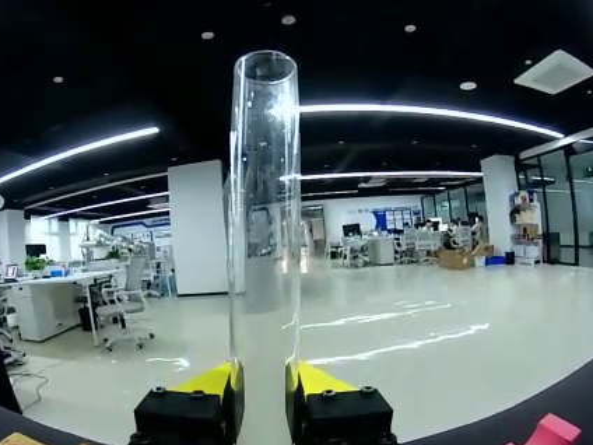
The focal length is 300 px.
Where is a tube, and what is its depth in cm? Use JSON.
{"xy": [265, 140], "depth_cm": 9.0}
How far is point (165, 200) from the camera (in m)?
5.420
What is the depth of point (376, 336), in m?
2.571
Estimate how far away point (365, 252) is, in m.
5.751
